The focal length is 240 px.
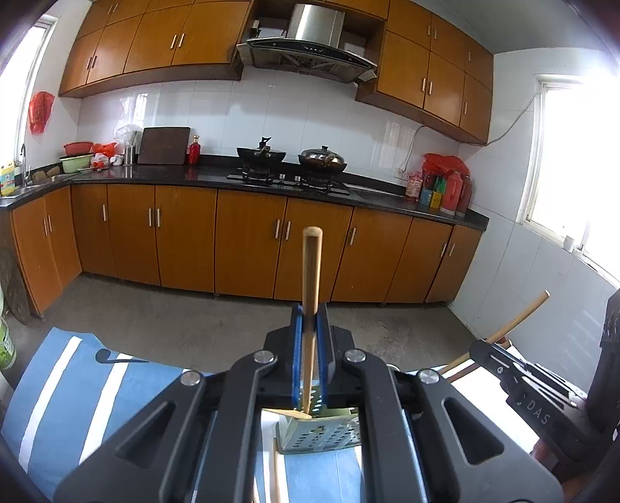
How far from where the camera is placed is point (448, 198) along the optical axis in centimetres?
162.0

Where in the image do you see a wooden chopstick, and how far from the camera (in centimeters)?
[311, 309], 11.2 centimeters

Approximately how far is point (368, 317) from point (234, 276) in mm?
952

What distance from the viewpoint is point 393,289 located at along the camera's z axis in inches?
64.55

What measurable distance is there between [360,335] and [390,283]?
0.44m

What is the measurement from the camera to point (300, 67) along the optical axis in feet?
4.26

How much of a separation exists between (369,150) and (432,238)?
856 millimetres

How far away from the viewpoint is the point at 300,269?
145.0cm

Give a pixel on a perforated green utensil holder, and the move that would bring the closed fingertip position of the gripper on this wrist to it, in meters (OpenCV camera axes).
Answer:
(320,435), offset (0.013, 0.171, 0.078)

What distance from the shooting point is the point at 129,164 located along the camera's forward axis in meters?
1.38

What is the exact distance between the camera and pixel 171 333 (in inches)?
43.74

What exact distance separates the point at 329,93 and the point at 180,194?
1300 millimetres

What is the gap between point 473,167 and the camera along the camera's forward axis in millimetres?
1655

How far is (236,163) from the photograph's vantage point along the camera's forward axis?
1.62m

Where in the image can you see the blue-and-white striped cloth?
[77,371]

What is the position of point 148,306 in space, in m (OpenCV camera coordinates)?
(-1.018, 0.344, 1.231)

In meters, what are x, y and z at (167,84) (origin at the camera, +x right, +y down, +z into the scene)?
(-1.110, -1.323, 1.265)

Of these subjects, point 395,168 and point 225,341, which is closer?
point 225,341
